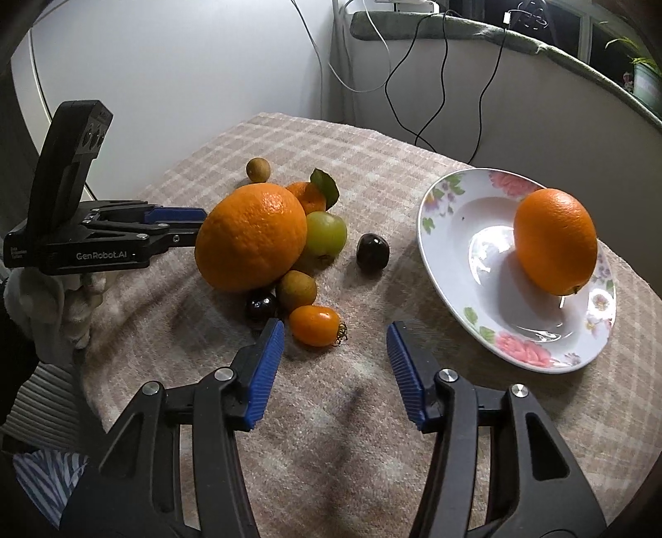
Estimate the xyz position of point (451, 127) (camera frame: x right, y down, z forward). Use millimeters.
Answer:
(256, -289, 455)

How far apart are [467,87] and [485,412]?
53.9 centimetres

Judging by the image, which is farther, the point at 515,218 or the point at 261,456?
the point at 515,218

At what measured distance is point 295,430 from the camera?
0.367ft

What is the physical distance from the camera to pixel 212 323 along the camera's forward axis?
156 mm

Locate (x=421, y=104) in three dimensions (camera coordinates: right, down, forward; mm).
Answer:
(191, -339, 453)

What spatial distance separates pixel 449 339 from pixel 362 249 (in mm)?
80

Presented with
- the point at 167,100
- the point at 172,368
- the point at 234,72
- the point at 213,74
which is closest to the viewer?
the point at 172,368

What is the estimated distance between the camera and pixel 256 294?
5.67 inches

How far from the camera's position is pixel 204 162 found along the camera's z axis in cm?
31.1

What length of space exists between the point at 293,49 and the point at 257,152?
324 millimetres

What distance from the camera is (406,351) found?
0.091m

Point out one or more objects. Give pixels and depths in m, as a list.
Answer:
- big orange (252, 238): 0.123 m
- orange cherry tomato (314, 326): 0.133 m
- flowered plate (488, 248): 0.170 m
- green fruit (326, 233): 0.169 m

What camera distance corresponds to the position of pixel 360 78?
0.510 metres

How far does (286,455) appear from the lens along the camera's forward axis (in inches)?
4.08

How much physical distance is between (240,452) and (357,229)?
17.6 cm

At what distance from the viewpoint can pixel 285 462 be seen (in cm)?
10.1

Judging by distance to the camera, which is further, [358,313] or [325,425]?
[358,313]
